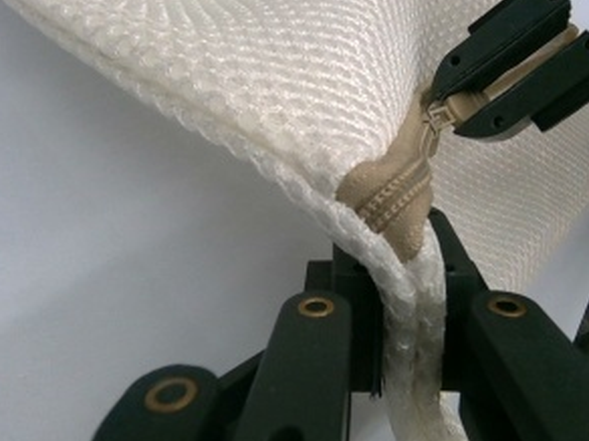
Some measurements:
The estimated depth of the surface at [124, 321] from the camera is 10.2 cm.
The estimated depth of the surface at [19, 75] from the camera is 12.1 cm.
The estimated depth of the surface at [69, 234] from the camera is 10.6 cm.
